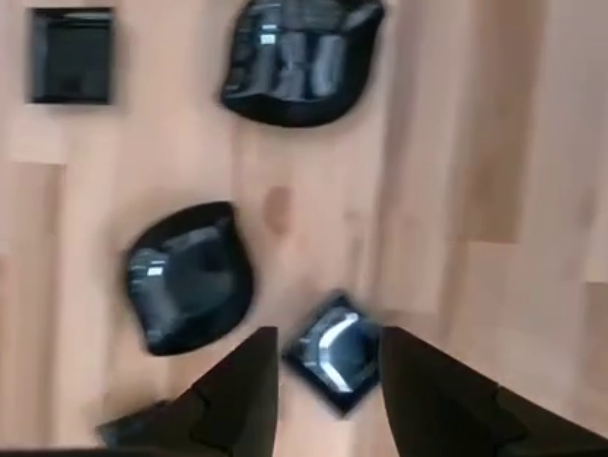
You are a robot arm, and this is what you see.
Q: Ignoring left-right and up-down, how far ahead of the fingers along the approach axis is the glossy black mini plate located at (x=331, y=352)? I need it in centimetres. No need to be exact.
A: 18
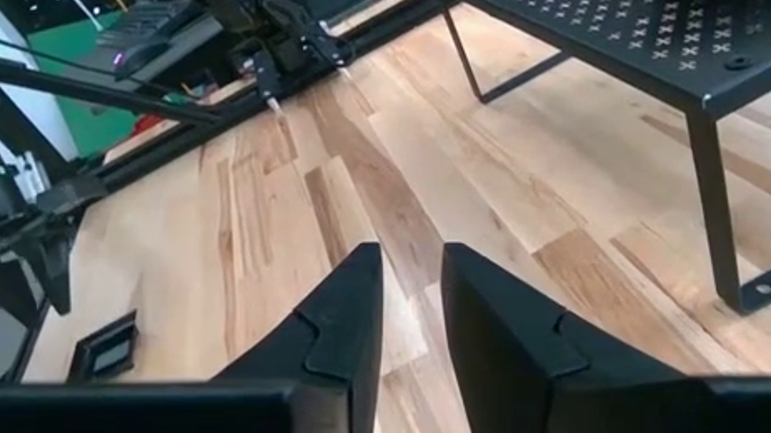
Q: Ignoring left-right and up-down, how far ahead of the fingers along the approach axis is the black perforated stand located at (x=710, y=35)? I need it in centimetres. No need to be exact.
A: 14
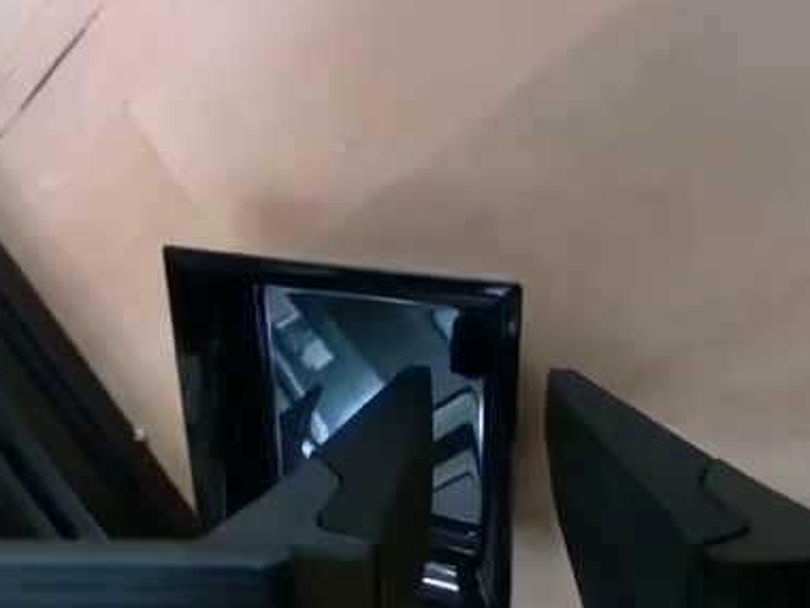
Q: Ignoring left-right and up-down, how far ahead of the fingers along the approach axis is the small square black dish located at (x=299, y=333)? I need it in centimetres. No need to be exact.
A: 2
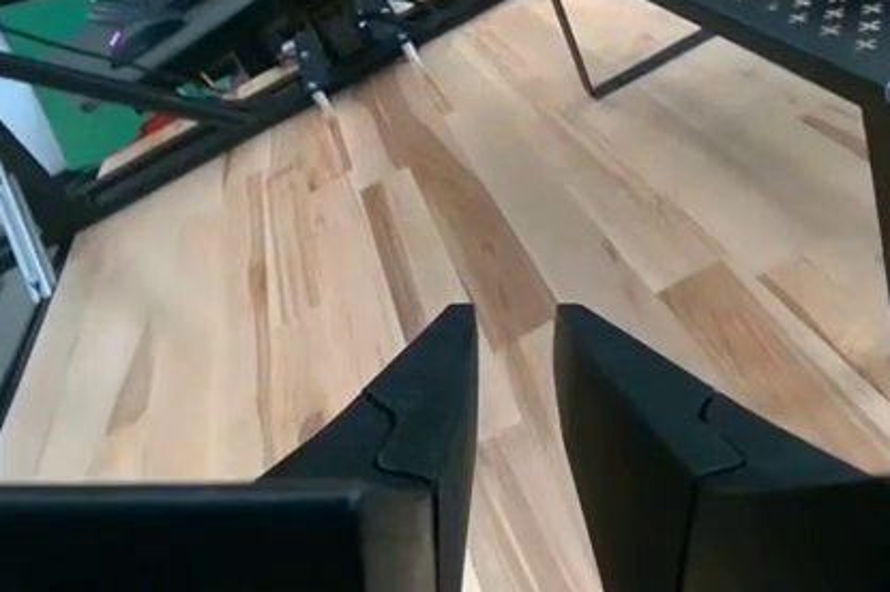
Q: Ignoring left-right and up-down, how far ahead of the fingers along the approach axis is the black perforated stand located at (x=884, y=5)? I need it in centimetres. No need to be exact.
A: 14
